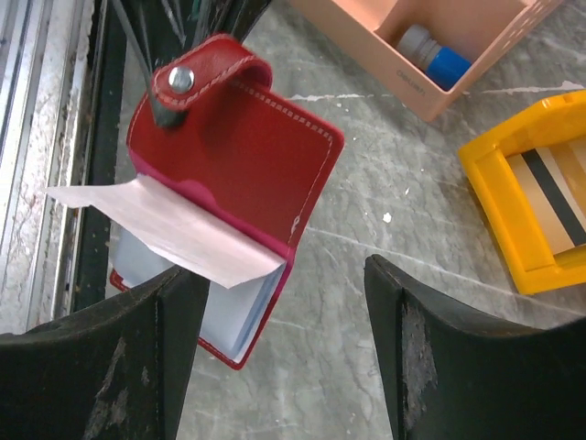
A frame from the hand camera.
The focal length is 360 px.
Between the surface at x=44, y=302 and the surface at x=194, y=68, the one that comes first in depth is the surface at x=194, y=68.
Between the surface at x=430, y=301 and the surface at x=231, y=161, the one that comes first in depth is the surface at x=430, y=301.
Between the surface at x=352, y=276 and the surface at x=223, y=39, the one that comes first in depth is the surface at x=223, y=39.
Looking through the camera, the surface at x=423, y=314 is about 0.081m away.
